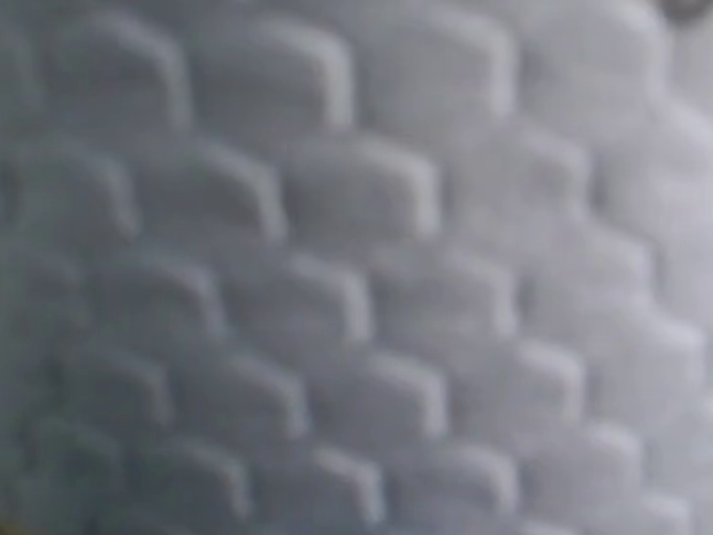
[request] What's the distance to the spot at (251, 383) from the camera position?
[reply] roughly 50 mm
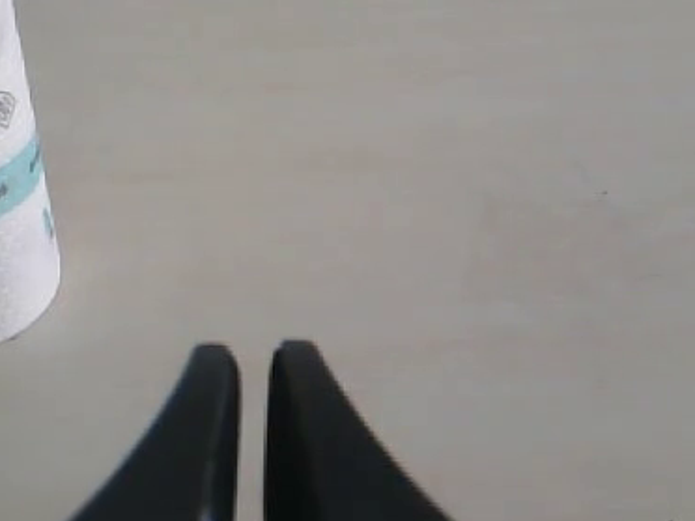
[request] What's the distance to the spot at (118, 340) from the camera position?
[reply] roughly 375 mm
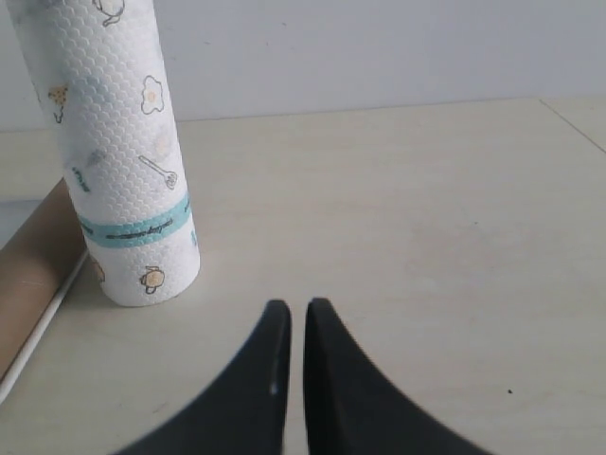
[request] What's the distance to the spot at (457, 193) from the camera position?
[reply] roughly 482 mm
